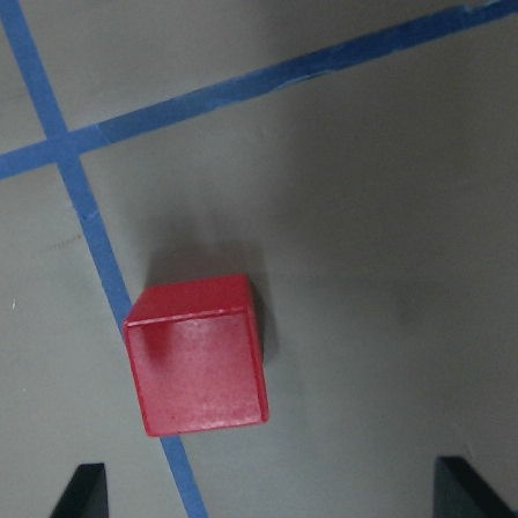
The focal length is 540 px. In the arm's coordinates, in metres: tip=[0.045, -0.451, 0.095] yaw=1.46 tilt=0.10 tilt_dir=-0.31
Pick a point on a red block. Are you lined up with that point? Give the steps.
Red block: at (192, 330)
Going straight down, the gripper lands at: (260, 406)
Error right in the picture ≈ -0.025 m
Error up in the picture ≈ 0.030 m
Picture right, in the arm's axes = (cos(yaw), sin(yaw)) = (cos(1.46), sin(1.46)) = (0.111, 0.994)
Picture up, in the arm's axes = (-sin(yaw), cos(yaw)) = (-0.994, 0.111)
Move = error right × picture right + error up × picture up = -0.025 × (0.111, 0.994) + 0.030 × (-0.994, 0.111) = (-0.033, -0.022) m
Target = tip + move = (0.045, -0.451) + (-0.033, -0.022) = (0.012, -0.473) m
Distance to move = √((-0.033)² + (-0.022)²) = 0.040 m
Lined up (within 0.02 m)? 0.040 ≥ 0.02, so no
